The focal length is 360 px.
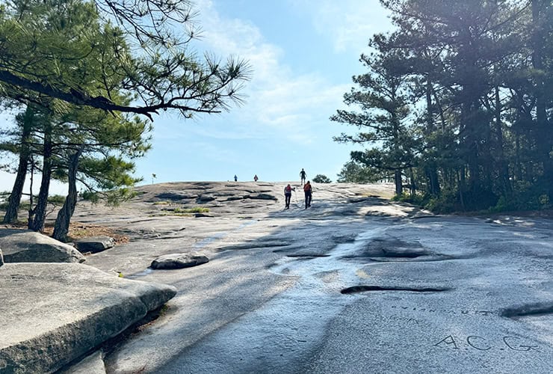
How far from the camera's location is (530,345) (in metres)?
3.03

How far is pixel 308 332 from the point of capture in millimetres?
3459

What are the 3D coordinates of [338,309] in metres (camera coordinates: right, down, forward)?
(0.70, 1.38, 4.05)

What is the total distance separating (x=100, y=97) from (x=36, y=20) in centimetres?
121

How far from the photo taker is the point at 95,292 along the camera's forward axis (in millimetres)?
3799

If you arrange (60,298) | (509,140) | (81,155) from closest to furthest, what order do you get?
(60,298) → (81,155) → (509,140)

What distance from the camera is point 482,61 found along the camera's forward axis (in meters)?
18.2

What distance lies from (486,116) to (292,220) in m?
10.8

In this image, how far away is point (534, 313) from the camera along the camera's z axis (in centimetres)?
372

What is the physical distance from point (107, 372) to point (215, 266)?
3878 mm

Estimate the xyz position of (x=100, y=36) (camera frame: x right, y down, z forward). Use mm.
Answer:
(-2394, -2048, 4867)

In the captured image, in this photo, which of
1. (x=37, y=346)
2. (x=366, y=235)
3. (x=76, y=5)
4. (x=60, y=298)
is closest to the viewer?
(x=37, y=346)

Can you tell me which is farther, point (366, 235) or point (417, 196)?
point (417, 196)

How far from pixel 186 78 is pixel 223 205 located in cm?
2069

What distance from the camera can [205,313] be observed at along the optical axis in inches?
163

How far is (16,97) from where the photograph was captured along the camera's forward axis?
6.02m

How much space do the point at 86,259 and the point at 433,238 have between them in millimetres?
8408

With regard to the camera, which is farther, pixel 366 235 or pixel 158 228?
pixel 158 228

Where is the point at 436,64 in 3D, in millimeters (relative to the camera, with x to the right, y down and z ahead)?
(8232, -6274, 18375)

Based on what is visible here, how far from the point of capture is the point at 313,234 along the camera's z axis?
10.5 m

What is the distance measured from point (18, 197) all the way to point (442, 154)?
1841 centimetres

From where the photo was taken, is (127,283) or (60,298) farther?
(127,283)

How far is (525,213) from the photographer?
52.3 feet
